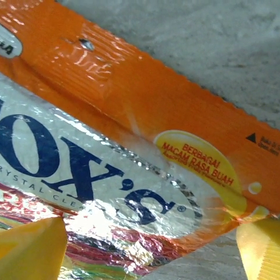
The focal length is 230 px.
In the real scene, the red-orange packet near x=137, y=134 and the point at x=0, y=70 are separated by 43mm, point to point.
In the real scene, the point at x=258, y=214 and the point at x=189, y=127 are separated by 32mm, point to point.
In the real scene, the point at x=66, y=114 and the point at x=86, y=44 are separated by 20mm, point to point.
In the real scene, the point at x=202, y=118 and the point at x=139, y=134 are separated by 19mm, point to point.
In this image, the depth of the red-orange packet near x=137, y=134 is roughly 66mm.
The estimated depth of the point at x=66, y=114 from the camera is 65mm.
